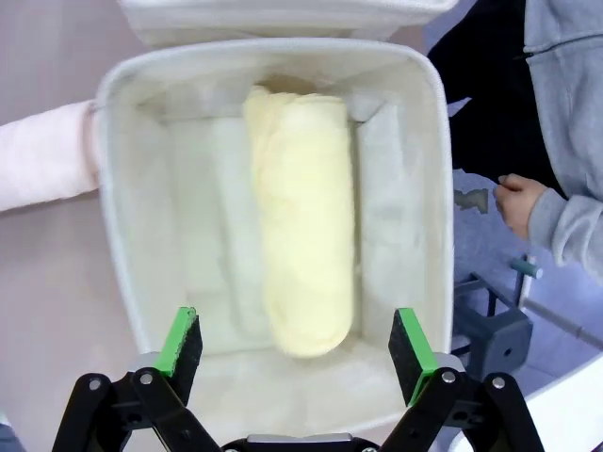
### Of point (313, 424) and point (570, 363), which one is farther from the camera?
point (570, 363)

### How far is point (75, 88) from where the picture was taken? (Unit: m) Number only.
0.250

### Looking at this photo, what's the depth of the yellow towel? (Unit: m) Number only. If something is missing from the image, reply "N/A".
0.239

